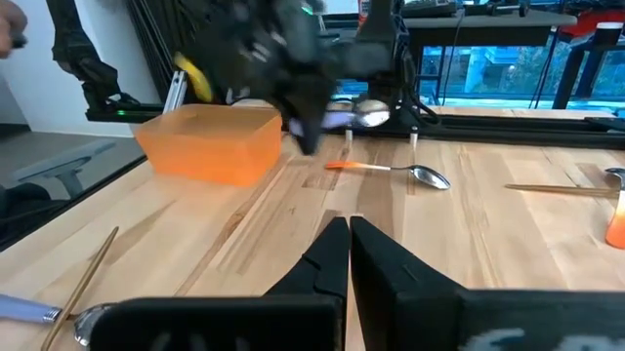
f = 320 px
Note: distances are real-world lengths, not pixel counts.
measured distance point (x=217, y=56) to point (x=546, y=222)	14 inches
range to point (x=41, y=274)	12 inches
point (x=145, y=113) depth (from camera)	27 inches
